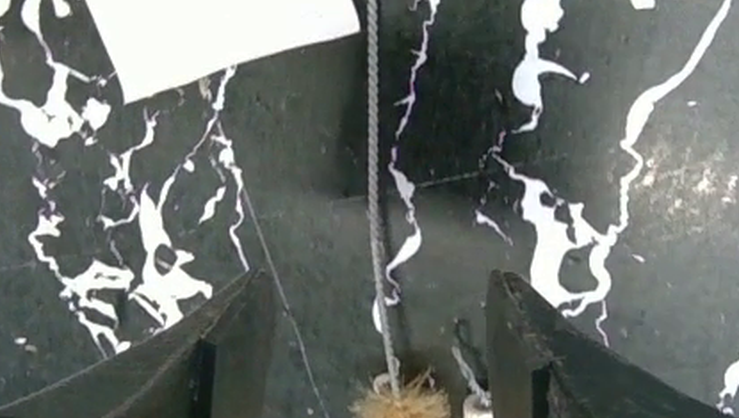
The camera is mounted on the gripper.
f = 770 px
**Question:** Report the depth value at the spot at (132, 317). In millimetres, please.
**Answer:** Depth: 218 millimetres.

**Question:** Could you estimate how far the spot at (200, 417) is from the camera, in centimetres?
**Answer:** Looks like 9.8 centimetres.

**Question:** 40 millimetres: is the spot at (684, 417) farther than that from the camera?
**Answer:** yes

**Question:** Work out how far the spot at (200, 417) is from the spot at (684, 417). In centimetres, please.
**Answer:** About 5.8 centimetres apart.

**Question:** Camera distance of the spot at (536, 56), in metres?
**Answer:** 0.165 metres.

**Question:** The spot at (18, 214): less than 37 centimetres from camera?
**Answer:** yes

